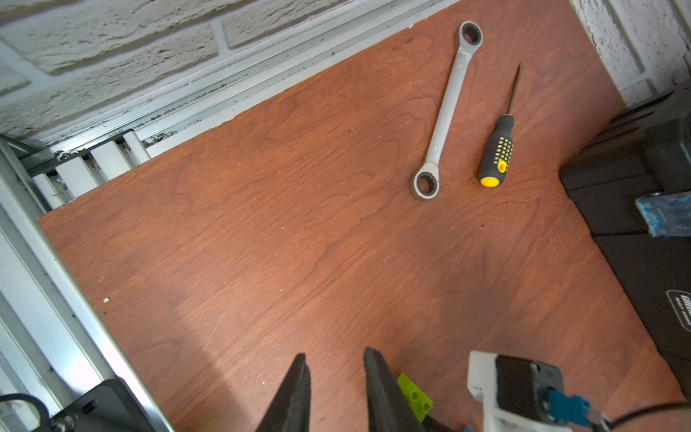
Question: Scanning this photo from bottom to top, which do you reach first, the white brick located at x=92, y=87 or the lime green brick located at x=421, y=402?
Answer: The lime green brick

Question: If you tore the picture into two strips with a vertical tear separating the white brick located at x=92, y=87 from the lime green brick located at x=421, y=402, which strip would the lime green brick located at x=421, y=402 be on, the right or left strip?
Answer: Right

Question: Starting at the middle of the photo, does the path to the white brick located at x=92, y=87 head towards or away from the left border?
Answer: Towards

Question: Would shifting the gripper slightly rightward, as seen by the camera, bring it nearer to the lime green brick located at x=421, y=402?
Answer: Yes

